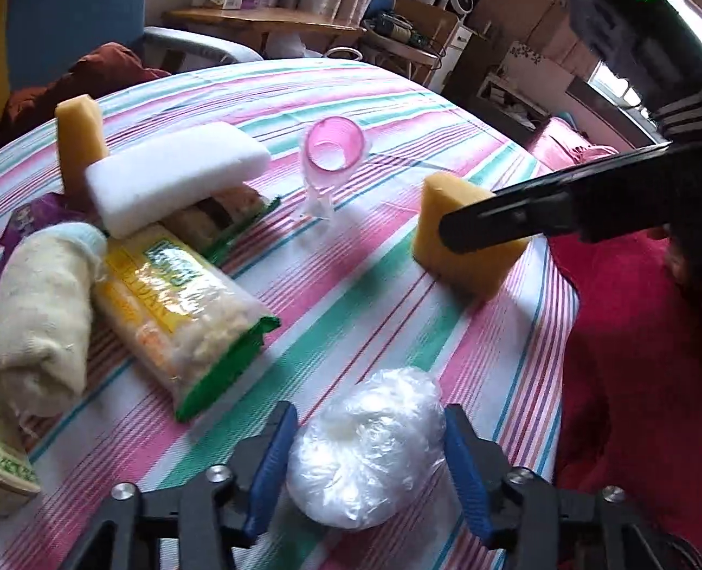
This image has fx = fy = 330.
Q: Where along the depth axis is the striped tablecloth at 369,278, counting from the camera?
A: Roughly 18.9 cm
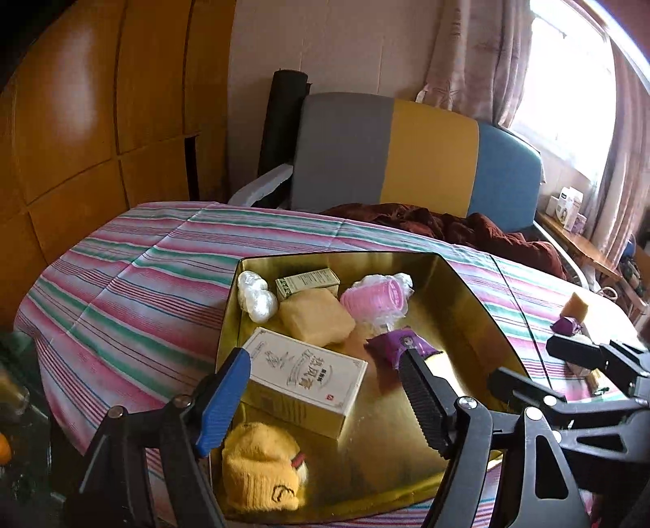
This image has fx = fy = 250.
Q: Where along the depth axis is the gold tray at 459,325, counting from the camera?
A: Roughly 28.6 cm
